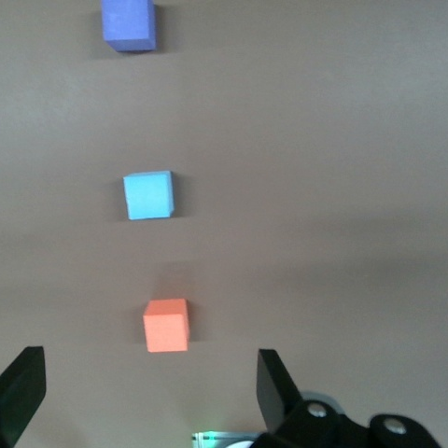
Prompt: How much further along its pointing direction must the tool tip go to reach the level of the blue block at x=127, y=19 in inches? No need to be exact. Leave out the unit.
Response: 13

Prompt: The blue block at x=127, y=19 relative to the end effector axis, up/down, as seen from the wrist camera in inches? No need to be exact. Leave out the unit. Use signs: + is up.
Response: 11

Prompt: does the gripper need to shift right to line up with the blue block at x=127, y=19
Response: Nope

